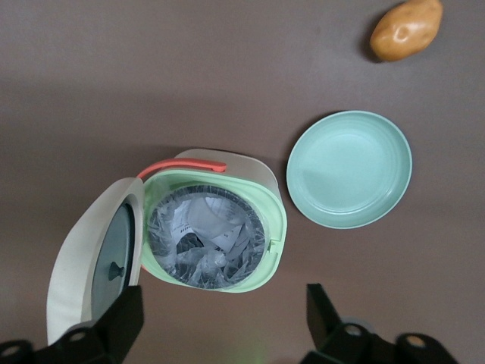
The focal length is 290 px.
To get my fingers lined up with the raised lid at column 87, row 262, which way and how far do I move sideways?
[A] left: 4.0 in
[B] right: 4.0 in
[A]
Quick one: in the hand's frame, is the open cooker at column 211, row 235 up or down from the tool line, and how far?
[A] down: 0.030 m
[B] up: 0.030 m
[A]
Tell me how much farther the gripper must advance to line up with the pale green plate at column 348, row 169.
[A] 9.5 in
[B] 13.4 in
[B]
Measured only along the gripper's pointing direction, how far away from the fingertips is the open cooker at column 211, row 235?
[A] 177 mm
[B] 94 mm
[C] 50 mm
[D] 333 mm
[A]
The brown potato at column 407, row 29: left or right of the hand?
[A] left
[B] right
[B]
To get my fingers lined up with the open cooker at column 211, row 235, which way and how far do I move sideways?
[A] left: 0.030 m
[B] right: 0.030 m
[A]
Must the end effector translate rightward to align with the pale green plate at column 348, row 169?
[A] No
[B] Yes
[B]
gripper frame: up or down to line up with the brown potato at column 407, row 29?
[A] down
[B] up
[B]
